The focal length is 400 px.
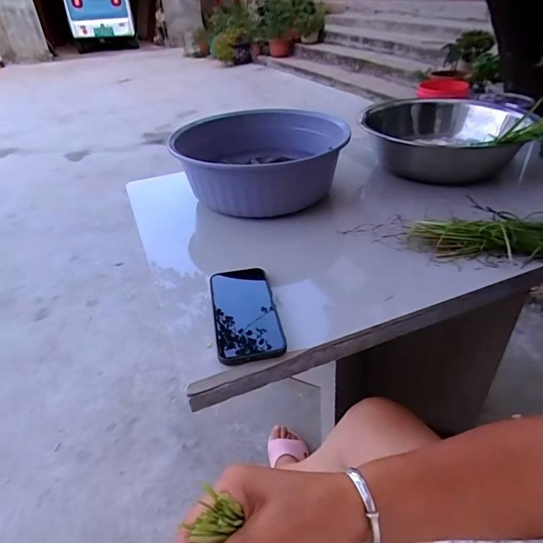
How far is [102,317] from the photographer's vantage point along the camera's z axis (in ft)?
5.09

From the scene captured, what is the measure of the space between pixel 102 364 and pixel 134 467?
1.337 feet

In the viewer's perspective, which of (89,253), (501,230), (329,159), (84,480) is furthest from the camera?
(89,253)

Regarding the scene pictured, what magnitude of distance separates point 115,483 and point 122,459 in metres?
0.06

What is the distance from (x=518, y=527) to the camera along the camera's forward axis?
0.29m

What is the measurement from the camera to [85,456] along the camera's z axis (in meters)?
1.06

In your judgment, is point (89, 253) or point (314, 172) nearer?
point (314, 172)

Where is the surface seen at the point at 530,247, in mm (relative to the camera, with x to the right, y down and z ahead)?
(369, -34, 569)

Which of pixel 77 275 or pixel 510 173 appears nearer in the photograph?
pixel 510 173

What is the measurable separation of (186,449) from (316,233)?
2.316 feet

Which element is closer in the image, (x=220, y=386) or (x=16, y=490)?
(x=220, y=386)

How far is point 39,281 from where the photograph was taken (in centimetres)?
168.6

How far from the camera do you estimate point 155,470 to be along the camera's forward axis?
1.01 m

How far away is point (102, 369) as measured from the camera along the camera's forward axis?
51.13 inches

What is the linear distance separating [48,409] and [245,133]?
101.1 centimetres

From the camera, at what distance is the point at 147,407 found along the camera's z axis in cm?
114.7

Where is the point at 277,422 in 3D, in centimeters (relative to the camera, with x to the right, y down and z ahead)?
(1.7, 41.7, 110.3)

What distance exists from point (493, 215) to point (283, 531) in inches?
22.50

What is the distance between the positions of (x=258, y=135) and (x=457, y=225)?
0.47 meters

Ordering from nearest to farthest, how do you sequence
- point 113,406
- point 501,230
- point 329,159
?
point 501,230 < point 329,159 < point 113,406

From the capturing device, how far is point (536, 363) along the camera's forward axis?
121.9 cm

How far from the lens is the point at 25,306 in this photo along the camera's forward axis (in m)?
1.57

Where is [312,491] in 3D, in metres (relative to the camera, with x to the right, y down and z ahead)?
(0.027, 0.145, 0.262)
